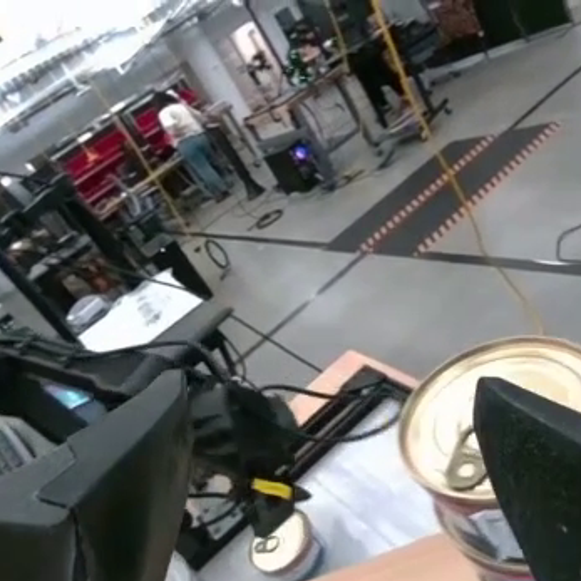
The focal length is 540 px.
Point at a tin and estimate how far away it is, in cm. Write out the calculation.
Pixel: (283, 553)
Opposite edges: (260, 571), (315, 535)
Size in the image = sqrt((315 - 260)^2 + (571 - 535)^2) = 66 px
Real size ≈ 7.6 cm
Depth = focal length * real size / size in the image = 540 * 7.6 / 66 = 62.2 cm
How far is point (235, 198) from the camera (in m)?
5.671
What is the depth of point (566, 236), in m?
2.470
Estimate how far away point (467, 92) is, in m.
5.109
